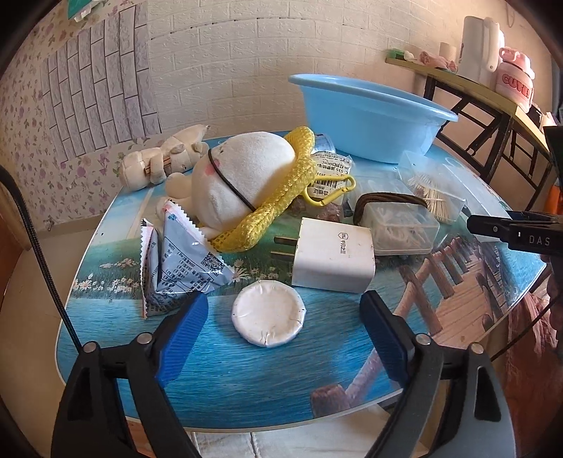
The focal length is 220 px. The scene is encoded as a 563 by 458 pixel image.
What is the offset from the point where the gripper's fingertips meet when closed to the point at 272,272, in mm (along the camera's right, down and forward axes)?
(-6, -11, 5)

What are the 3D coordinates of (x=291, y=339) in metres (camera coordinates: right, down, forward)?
(0.005, 0.052, 0.099)

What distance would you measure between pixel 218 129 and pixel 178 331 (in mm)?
820

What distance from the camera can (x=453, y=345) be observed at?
0.091 meters

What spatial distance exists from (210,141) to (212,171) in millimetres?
220

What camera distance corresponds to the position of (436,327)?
10.1 centimetres

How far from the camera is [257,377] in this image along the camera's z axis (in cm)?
9.0

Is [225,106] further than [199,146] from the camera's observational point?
Yes

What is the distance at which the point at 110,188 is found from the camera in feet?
2.625

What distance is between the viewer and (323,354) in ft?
0.322

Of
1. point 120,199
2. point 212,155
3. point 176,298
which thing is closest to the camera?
point 176,298

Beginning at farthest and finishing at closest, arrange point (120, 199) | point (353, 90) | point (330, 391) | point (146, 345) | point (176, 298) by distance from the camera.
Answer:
point (120, 199) → point (353, 90) → point (176, 298) → point (330, 391) → point (146, 345)

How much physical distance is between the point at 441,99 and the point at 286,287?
1104mm

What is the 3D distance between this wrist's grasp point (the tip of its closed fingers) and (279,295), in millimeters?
17

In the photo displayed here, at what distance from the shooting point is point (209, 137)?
0.750 metres

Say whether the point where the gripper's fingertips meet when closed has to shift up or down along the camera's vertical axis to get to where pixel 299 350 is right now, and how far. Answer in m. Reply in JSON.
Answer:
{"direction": "down", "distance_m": 0.025}

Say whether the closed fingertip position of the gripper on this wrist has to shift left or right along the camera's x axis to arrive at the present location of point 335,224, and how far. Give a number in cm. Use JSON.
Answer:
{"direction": "right", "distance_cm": 3.3}

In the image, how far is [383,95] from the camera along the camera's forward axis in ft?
0.513

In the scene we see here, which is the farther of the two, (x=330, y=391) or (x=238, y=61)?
(x=238, y=61)

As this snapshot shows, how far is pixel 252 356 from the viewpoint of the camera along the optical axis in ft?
0.320

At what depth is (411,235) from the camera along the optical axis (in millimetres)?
124

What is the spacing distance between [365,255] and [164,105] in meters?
0.855

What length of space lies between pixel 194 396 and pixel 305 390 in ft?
0.183

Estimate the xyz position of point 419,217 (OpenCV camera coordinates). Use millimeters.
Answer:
(96, -13, 129)

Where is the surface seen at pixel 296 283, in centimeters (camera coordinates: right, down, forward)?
(0.8, 2.8, 12.2)

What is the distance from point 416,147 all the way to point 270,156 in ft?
0.684

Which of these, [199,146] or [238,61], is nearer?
[199,146]
